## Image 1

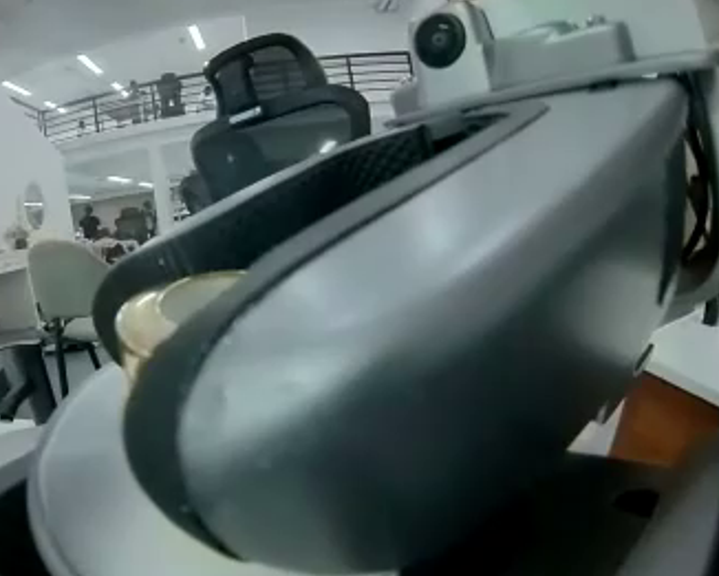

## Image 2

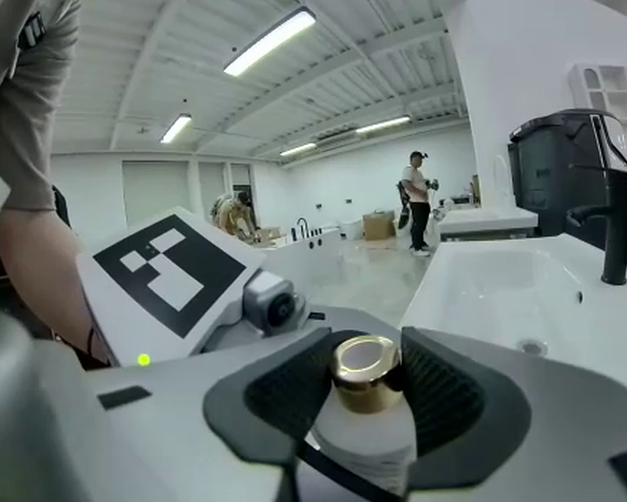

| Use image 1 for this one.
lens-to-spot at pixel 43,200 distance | 272 centimetres |
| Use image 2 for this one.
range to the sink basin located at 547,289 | 30 centimetres |
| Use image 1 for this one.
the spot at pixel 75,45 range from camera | 383 centimetres |
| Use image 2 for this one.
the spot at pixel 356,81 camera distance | 272 centimetres |
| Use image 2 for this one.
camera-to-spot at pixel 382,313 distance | 204 centimetres |
